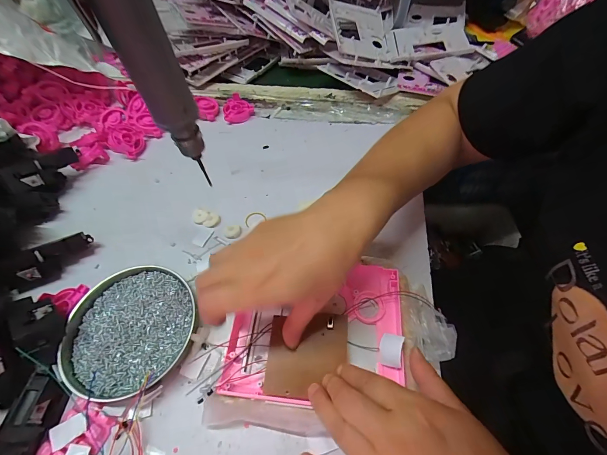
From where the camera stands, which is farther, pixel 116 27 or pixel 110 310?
pixel 110 310

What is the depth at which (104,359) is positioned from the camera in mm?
298

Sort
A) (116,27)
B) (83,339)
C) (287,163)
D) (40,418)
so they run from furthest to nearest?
1. (287,163)
2. (83,339)
3. (40,418)
4. (116,27)

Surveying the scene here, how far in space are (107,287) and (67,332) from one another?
56mm

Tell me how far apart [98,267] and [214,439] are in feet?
0.828

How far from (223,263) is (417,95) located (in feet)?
1.503

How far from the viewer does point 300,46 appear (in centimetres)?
55.0

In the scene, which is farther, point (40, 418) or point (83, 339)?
point (83, 339)

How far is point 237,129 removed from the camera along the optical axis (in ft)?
1.709

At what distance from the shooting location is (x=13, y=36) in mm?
437

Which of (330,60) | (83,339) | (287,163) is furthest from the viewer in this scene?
(330,60)

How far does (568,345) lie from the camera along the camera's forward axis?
21.3cm

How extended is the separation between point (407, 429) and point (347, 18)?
67.3 centimetres

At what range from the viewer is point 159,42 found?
7.16 inches

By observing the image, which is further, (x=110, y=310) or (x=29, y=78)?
(x=29, y=78)

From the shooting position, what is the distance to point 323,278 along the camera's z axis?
0.696 ft

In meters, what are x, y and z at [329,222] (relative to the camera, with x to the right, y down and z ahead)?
(0.020, -0.004, 0.222)

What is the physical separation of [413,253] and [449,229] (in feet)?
2.418

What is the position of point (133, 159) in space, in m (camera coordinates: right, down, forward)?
(-0.280, -0.113, 0.484)

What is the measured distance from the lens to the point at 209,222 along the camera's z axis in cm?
40.6

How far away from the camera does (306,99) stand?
537 mm

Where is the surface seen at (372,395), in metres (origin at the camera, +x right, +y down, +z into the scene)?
(0.049, 0.120, 0.209)

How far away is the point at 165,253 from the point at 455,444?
35.6 centimetres
